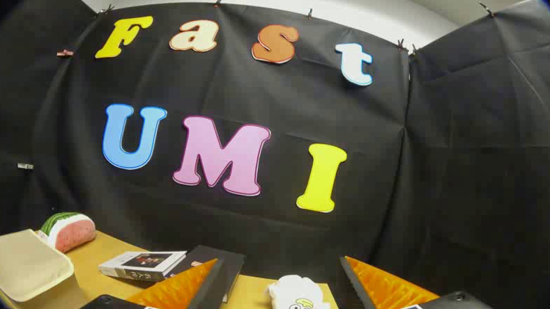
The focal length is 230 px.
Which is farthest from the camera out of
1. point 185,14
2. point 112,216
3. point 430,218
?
point 185,14

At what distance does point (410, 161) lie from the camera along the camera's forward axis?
3.028 feet

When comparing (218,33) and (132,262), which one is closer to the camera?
(132,262)

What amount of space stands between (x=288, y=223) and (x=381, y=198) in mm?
439

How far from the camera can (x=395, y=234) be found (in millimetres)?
849

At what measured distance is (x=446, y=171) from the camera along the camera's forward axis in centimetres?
69.7

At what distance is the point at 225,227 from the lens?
0.856 metres

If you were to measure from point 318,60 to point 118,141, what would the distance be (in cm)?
98.4

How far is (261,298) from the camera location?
544 mm

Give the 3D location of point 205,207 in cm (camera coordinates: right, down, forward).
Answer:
(-27.9, 23.8, 85.6)

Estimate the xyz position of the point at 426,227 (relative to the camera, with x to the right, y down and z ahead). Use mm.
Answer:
(592, 323, 711)

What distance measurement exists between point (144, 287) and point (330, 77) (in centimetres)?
115.4

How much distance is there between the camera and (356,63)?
978 millimetres

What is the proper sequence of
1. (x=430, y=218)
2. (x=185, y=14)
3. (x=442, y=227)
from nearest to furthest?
1. (x=442, y=227)
2. (x=430, y=218)
3. (x=185, y=14)

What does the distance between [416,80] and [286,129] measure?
762 mm

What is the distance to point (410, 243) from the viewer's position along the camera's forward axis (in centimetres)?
75.9

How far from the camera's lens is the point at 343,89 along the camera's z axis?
0.957 meters

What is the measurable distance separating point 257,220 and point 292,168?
0.921 ft

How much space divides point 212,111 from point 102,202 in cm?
69.0

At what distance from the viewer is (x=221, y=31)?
3.019 ft

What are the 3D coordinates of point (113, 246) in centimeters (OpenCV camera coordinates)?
(-64.3, 39.6, 65.8)

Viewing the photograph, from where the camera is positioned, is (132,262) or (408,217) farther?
(408,217)

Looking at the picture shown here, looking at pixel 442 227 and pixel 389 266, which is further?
pixel 389 266
